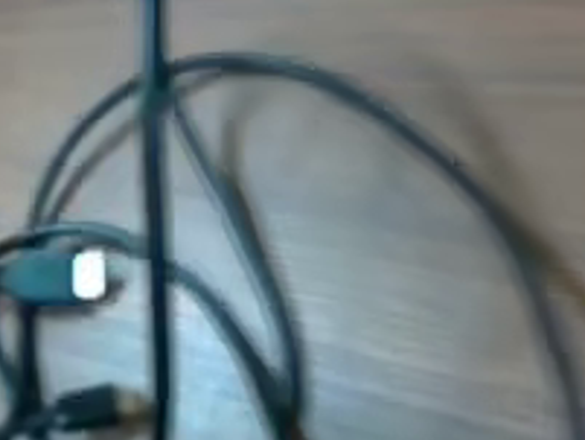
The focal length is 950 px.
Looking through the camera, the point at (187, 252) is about 32.4 centimeters away.
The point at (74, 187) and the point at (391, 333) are 14.8 centimeters apart.
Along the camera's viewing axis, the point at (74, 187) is 36.2 centimeters out.
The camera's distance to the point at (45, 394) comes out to 31.6 centimeters.
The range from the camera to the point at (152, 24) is 39.1 centimeters.
